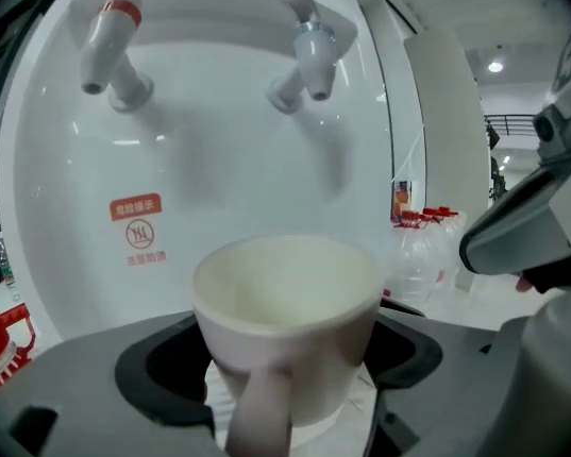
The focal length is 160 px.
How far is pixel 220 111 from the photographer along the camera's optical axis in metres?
0.29

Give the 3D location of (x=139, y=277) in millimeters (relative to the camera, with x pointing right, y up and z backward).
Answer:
(-323, -108, -276)

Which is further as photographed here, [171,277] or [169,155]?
[171,277]

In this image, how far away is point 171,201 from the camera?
28.6 centimetres

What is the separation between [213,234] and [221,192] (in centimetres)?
9.0

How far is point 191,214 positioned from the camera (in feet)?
1.00

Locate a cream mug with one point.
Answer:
(287,321)

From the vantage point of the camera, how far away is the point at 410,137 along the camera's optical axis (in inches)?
33.62

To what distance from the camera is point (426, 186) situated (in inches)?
33.14

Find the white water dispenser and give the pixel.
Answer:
(211, 153)

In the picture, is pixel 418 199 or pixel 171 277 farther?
pixel 418 199

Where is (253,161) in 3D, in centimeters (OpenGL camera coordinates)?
(-7.0, 14.8, -33.4)

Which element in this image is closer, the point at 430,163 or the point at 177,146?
the point at 177,146

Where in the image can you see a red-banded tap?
(107, 37)

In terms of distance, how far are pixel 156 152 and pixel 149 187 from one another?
73 millimetres

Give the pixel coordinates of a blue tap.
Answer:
(306, 56)

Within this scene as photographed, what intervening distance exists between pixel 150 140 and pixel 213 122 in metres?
0.14

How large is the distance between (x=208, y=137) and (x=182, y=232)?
0.674 feet

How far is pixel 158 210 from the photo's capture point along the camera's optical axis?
0.915ft

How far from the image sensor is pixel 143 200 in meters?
0.26

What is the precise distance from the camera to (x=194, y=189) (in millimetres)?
300
